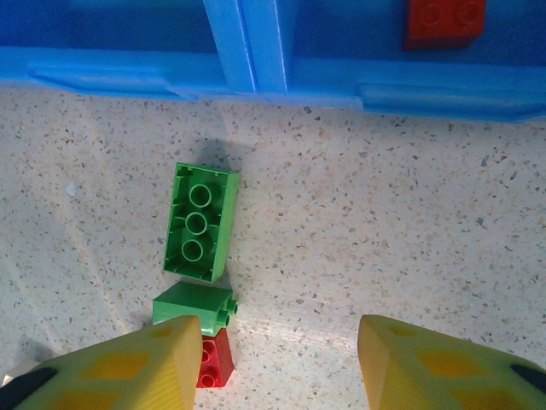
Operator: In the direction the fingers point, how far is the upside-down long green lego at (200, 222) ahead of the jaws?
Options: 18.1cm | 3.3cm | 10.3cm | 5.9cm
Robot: 10.3cm
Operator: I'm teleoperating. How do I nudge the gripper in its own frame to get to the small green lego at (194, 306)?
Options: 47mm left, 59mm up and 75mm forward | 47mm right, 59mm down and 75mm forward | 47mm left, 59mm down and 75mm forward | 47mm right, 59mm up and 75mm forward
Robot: 47mm left, 59mm down and 75mm forward
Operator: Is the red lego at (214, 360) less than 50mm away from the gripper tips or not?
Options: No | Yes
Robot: No
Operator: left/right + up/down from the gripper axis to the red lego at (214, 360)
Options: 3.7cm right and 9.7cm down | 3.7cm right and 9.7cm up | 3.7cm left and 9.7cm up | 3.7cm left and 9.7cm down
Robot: 3.7cm left and 9.7cm down
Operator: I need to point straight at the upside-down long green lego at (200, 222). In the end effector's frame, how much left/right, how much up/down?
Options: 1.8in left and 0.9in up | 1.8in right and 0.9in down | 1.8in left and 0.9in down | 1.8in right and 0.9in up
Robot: 1.8in left and 0.9in down
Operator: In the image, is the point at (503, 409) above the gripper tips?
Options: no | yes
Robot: no
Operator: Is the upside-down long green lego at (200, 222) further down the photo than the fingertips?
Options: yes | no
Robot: no
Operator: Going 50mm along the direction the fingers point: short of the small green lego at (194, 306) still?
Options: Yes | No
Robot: Yes
